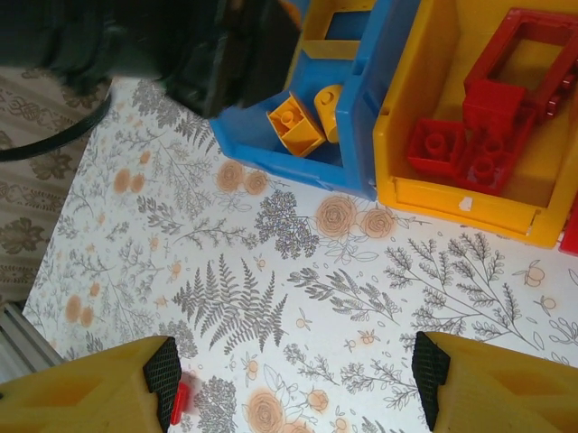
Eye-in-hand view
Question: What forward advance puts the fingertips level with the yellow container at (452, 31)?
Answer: 25.5 cm forward.

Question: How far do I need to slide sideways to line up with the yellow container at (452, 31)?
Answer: Something like 13.4 cm right.

